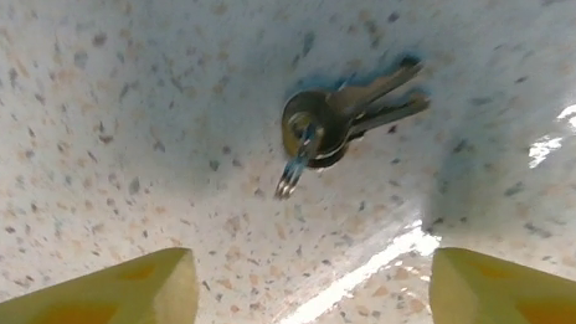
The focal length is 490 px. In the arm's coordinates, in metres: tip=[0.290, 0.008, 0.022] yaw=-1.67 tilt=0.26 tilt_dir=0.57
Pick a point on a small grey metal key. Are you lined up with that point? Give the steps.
Small grey metal key: pixel (342, 118)
Where the gripper would land: (323, 233)
Offset right in the picture ≈ 0.003 m
Offset up in the picture ≈ 0.027 m
Picture right, in the arm's axes = (cos(yaw), sin(yaw)) = (cos(-1.67), sin(-1.67)) = (-0.099, -0.995)
Picture up, in the arm's axes = (-sin(yaw), cos(yaw)) = (0.995, -0.099)
Move = offset right * picture right + offset up * picture up = 0.003 * (-0.099, -0.995) + 0.027 * (0.995, -0.099) = (0.027, -0.006) m
Target = tip + move = (0.290, 0.008) + (0.027, -0.006) = (0.317, 0.002) m
Distance to move = sqrt(0.027^2 + (-0.006)^2) = 0.028 m
Lined up (within 0.02 m)? 0.028 >= 0.02, so no
